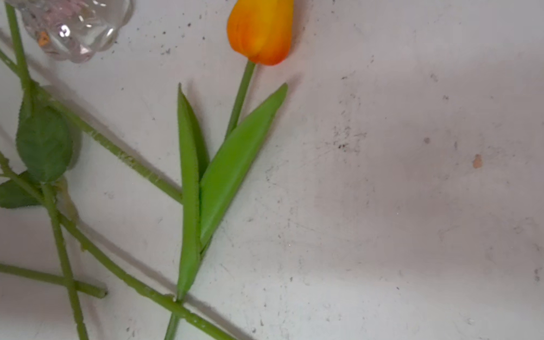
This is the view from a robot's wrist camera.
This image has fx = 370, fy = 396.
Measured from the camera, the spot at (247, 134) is 21 centimetres away.
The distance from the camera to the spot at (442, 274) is 17 centimetres.
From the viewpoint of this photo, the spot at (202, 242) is 22 centimetres away.
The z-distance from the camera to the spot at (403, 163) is 19 centimetres.
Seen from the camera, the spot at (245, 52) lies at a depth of 21 centimetres.
